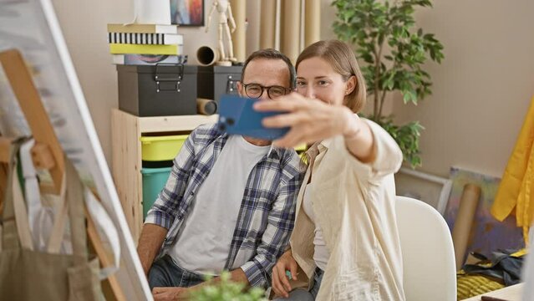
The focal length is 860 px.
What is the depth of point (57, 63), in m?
1.838
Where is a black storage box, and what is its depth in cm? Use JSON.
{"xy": [157, 89], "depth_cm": 353.1}
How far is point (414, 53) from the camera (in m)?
3.949
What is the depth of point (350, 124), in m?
1.888
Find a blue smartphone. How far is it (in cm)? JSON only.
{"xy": [245, 119], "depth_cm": 182.7}
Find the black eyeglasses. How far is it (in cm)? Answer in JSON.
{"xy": [259, 90], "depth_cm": 262.4}
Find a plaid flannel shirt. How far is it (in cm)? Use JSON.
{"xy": [255, 205], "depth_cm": 263.6}
